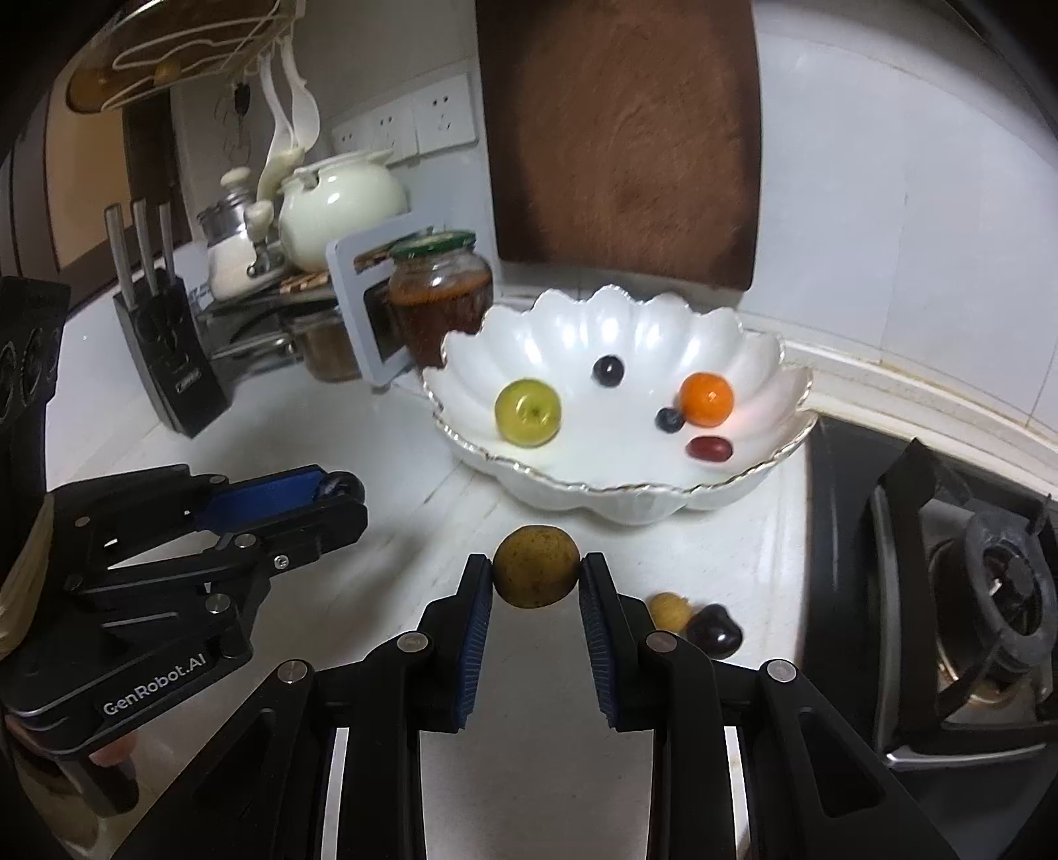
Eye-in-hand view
**If the camera panned left, would the white scalloped bowl seen at [754, 351]'s distance from the centre of the view grow?**
Yes.

**Would a gripper nudging the orange fruit seen at [706, 399] straight to the image's closest side edge push it right or left?**
Right.

**Suppose a toy car drives from the red date straight to the photo's left side. Does it have to cross the middle of the photo?**
Yes.

**Suppose the green apple stays put and the orange fruit seen at [706, 399] gets nudged toward it. Seen from the camera, does the orange fruit seen at [706, 399] slide right or left?**
Left.

**Is it true that the sauce jar is closer to the camera than the brownish-yellow round fruit seen at [537, 574]?**
No.

**Judging sizes from this photo as if everything were the same distance away, would you underestimate or overestimate the size of the green apple relative to the brownish-yellow round fruit seen at [537, 574]?**
Underestimate.

